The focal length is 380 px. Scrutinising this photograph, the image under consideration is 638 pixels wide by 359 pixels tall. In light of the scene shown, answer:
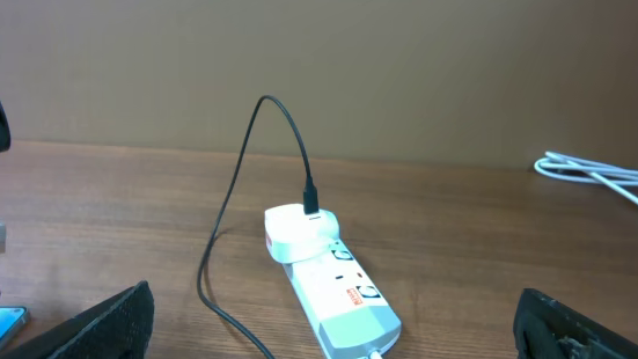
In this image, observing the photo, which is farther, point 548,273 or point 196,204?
point 196,204

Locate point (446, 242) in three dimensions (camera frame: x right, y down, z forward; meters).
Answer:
(0.150, 0.074, 0.436)

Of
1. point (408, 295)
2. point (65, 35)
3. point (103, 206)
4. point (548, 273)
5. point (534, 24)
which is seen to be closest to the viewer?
point (408, 295)

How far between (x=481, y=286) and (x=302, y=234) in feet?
0.611

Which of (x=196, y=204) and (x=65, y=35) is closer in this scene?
(x=196, y=204)

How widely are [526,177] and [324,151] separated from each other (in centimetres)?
33.6

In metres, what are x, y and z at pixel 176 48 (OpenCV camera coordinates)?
(-0.223, -0.207, 0.592)

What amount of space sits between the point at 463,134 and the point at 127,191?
20.61 inches

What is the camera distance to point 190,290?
14.17 inches

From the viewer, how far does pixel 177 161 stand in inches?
24.30

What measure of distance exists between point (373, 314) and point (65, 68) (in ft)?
2.065

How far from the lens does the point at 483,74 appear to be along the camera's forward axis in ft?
1.882

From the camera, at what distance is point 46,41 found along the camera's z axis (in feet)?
1.982

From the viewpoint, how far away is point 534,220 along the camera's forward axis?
18.98 inches

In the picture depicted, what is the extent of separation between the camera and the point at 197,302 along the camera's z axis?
13.65 inches

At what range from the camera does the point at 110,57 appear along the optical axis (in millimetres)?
607

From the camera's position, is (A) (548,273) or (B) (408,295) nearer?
(B) (408,295)

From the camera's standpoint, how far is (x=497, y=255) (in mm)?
415

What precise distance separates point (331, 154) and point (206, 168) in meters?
0.208

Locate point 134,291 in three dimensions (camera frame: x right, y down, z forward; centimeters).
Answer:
(-4.3, 2.6, 9.0)

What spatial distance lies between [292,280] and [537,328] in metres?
0.295

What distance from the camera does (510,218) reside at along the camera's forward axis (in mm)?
487

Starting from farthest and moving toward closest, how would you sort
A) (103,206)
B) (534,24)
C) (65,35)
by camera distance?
1. (65,35)
2. (534,24)
3. (103,206)
